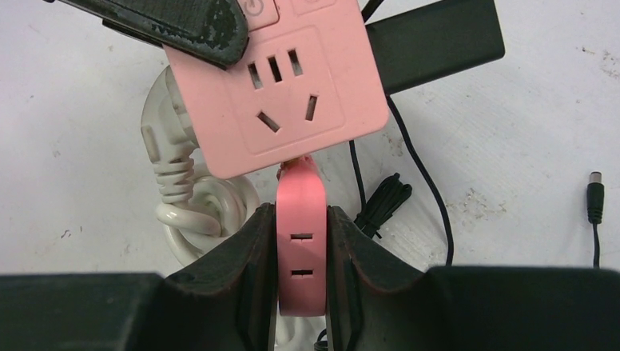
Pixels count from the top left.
Comparing how far pixel (x=403, y=29) and pixel (x=484, y=341) are from the camera, the farther is pixel (x=403, y=29).
Of pixel (x=45, y=82) and pixel (x=553, y=135), the one nearer the lens is pixel (x=553, y=135).
Between pixel (x=484, y=136) and pixel (x=94, y=181), the one that lies farther from the camera is pixel (x=94, y=181).
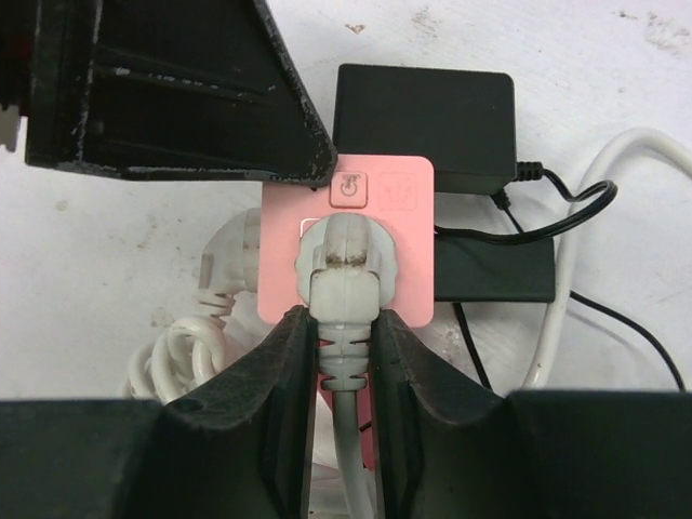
Comparing how far pixel (x=376, y=336) and pixel (x=648, y=91) are from the camera, the farther is pixel (x=648, y=91).
Of pixel (x=443, y=251) and pixel (x=586, y=107), the one nearer the lens is pixel (x=443, y=251).
Between pixel (x=640, y=385) and pixel (x=230, y=67), the one that lies farther from the camera is pixel (x=640, y=385).
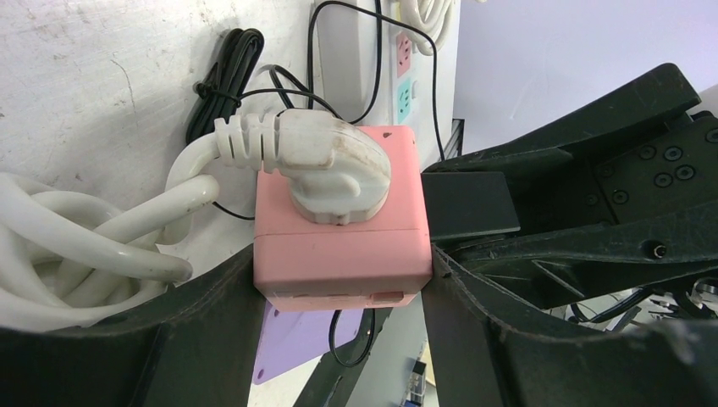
Comparing how far pixel (x=651, y=22) and pixel (x=207, y=96) are from the camera, the farther is pixel (x=651, y=22).
Of pixel (x=319, y=90) and pixel (x=159, y=234), the one nearer the lens is pixel (x=159, y=234).
Between pixel (x=382, y=60) and pixel (x=608, y=111), the one that lies farther from the camera is pixel (x=382, y=60).
